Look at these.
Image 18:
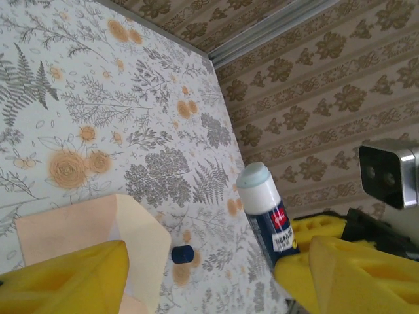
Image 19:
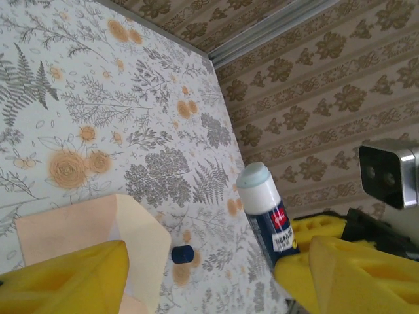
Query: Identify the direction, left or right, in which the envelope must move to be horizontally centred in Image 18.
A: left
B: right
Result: B
